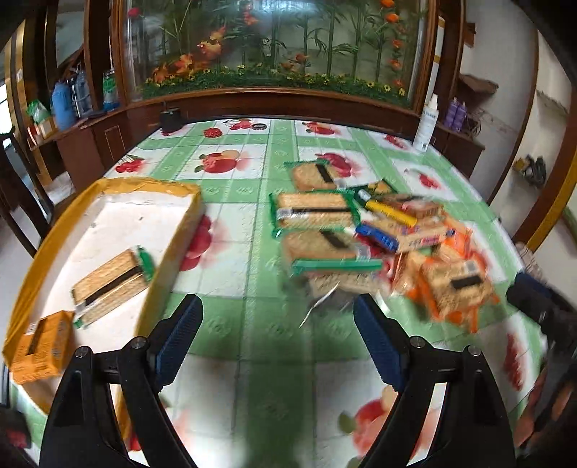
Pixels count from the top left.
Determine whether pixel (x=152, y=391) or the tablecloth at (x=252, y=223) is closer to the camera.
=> pixel (x=152, y=391)
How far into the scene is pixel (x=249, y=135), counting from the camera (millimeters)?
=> 443
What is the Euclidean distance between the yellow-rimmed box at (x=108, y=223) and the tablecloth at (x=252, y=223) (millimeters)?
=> 203
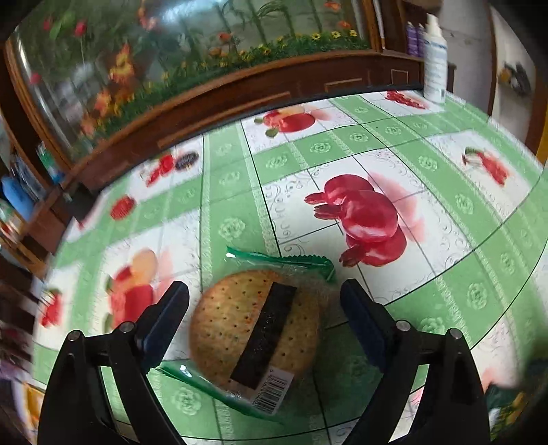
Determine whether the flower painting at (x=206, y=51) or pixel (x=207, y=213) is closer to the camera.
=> pixel (x=207, y=213)
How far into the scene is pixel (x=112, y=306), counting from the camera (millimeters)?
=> 149
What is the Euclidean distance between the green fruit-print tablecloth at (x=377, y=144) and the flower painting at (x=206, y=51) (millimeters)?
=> 910
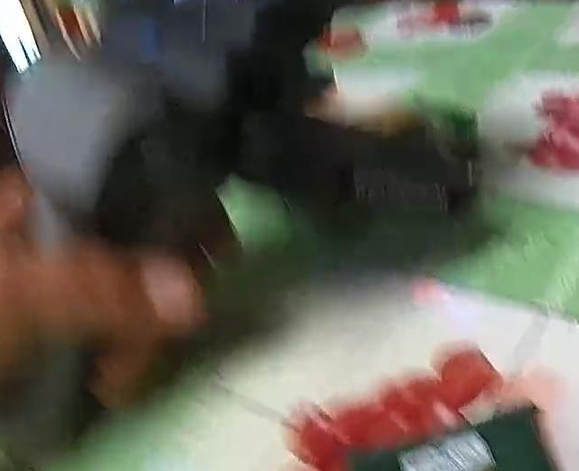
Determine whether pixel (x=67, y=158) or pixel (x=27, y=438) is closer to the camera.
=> pixel (x=67, y=158)
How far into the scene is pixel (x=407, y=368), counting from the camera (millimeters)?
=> 161
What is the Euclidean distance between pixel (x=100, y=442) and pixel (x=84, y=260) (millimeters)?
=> 77
